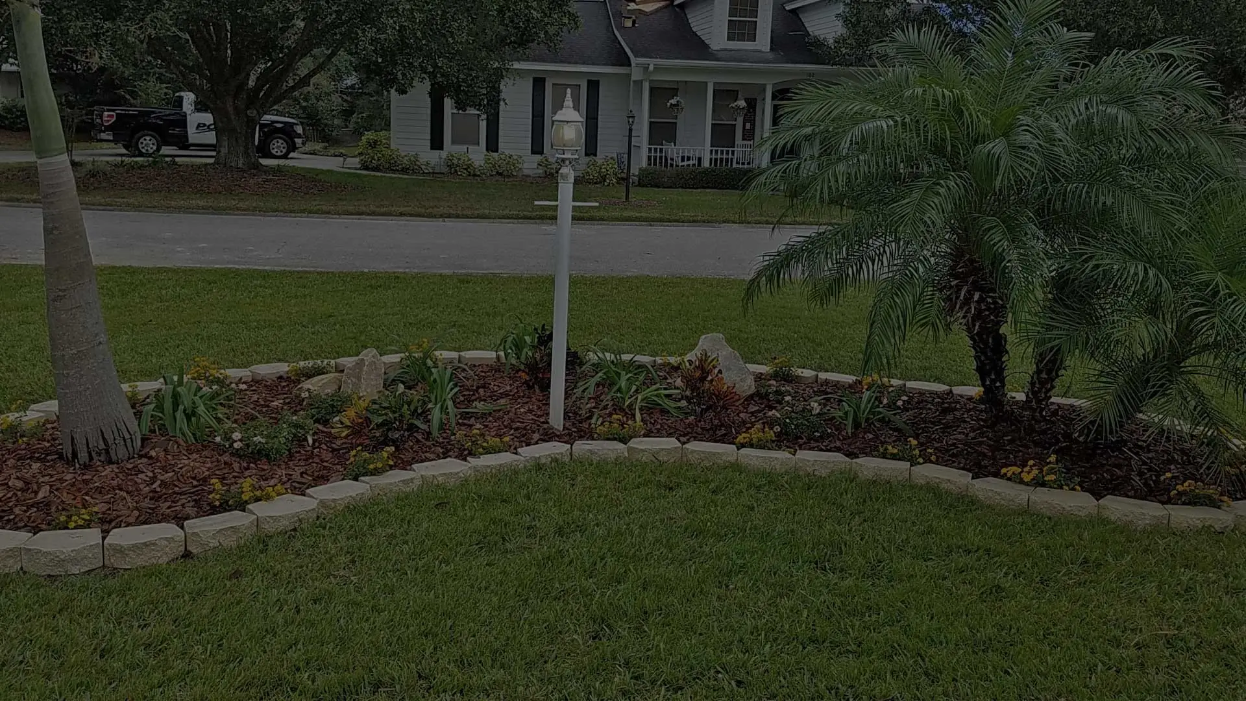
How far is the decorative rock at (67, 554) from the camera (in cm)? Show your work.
Opposite edges: (21, 555), (103, 550)
Actual size ≈ 25.2 cm
Size in the image = √((103 − 21)² + (555 − 550)²) = 82 px
Focal length ≈ 990 px
Distance from the camera = focal length × actual size ÷ size in the image = 990 × 25.2 ÷ 82 = 304.2 cm
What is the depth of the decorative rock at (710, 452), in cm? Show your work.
Opposite edges: (683, 451), (737, 454)
Actual size ≈ 23.0 cm
Size in the image = √((737 − 683)² + (454 − 451)²) = 54 px
Distance from the camera = focal length × actual size ÷ size in the image = 990 × 23.0 ÷ 54 = 421.7 cm
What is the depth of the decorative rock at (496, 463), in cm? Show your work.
Opposite edges: (471, 465), (524, 458)
Actual size ≈ 21.8 cm
Size in the image = √((524 − 471)² + (465 − 458)²) = 53 px
Distance from the camera = focal length × actual size ÷ size in the image = 990 × 21.8 ÷ 53 = 407.2 cm
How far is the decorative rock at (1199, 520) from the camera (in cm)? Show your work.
Opposite edges: (1168, 515), (1234, 521)
Actual size ≈ 24.4 cm
Size in the image = √((1234 − 1168)² + (521 − 515)²) = 66 px
Distance from the camera = focal length × actual size ÷ size in the image = 990 × 24.4 ÷ 66 = 366.0 cm
